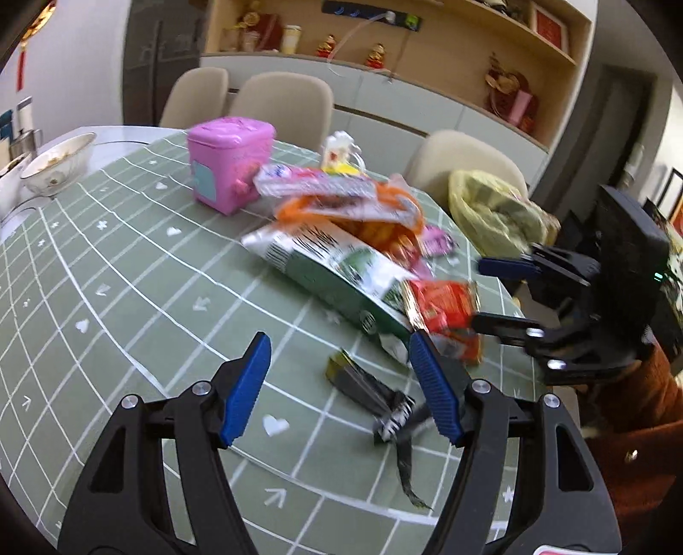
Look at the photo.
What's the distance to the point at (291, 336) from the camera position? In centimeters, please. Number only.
19.0
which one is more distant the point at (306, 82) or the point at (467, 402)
point at (306, 82)
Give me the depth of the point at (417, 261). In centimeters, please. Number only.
26.4
